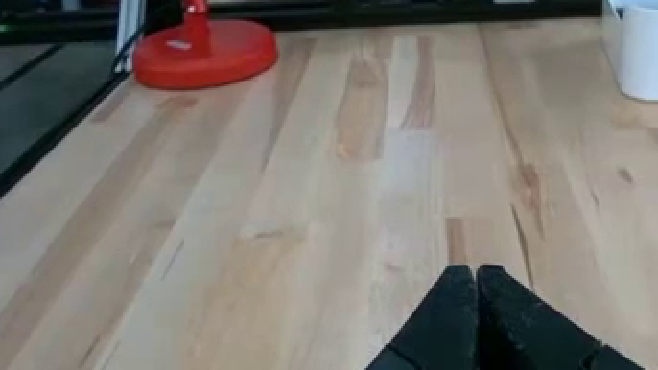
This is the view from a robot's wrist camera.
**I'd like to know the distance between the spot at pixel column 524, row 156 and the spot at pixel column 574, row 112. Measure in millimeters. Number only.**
87

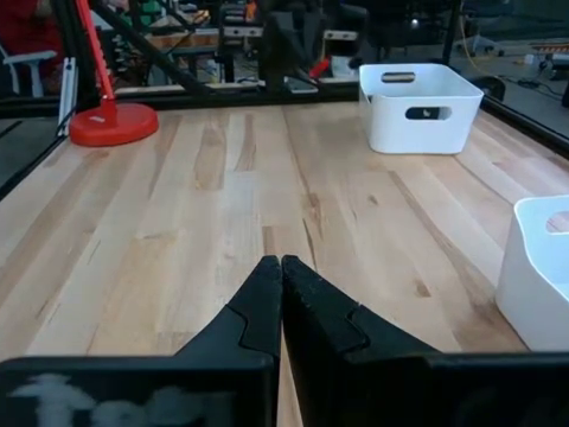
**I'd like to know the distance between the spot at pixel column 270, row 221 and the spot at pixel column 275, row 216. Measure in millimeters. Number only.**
11

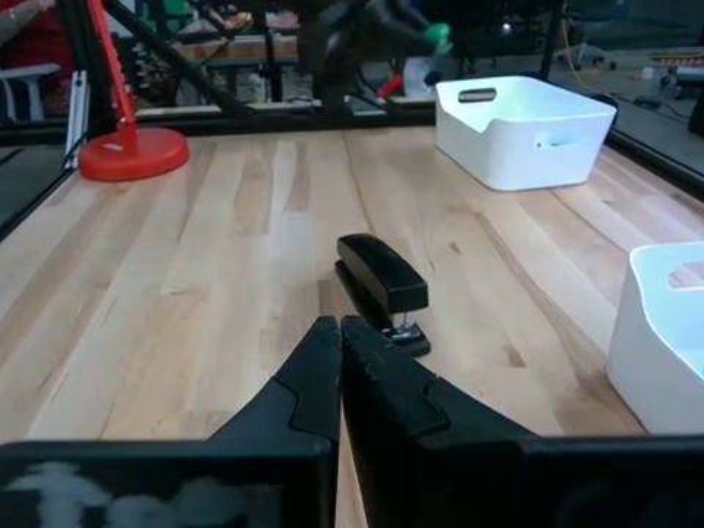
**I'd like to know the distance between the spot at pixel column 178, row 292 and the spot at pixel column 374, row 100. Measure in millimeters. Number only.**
513

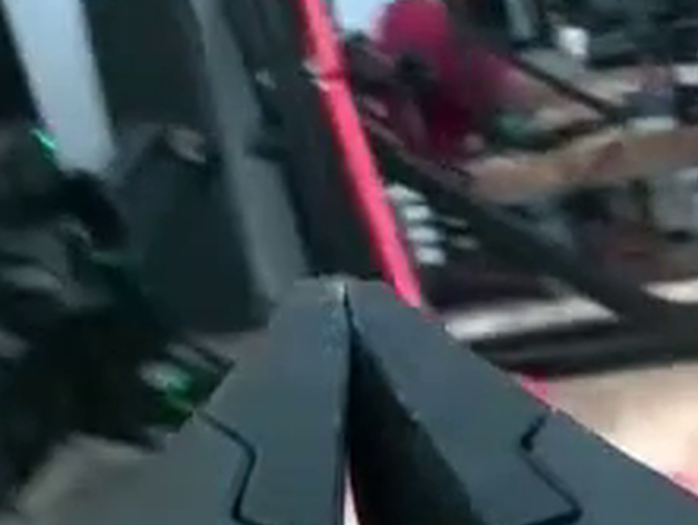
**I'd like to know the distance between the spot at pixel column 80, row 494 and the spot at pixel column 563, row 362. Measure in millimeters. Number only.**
2898

